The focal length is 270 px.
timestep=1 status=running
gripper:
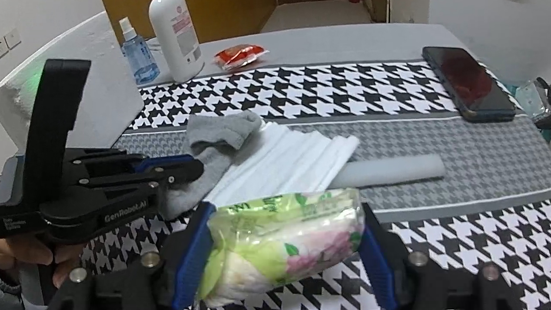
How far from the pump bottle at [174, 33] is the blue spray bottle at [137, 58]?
Measured point to point, the blue spray bottle at [137, 58] and the pump bottle at [174, 33] are 120 mm apart.

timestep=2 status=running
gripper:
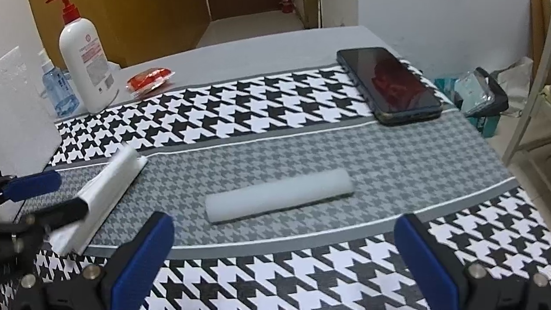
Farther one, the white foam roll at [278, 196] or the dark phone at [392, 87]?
As for the white foam roll at [278, 196] and the dark phone at [392, 87], the farther away is the dark phone.

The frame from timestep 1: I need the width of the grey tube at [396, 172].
A grasp on the grey tube at [396, 172] requires a jaw opening of about 21 mm.

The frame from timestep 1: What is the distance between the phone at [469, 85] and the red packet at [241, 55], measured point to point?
The phone at [469, 85] and the red packet at [241, 55] are 314 mm apart.

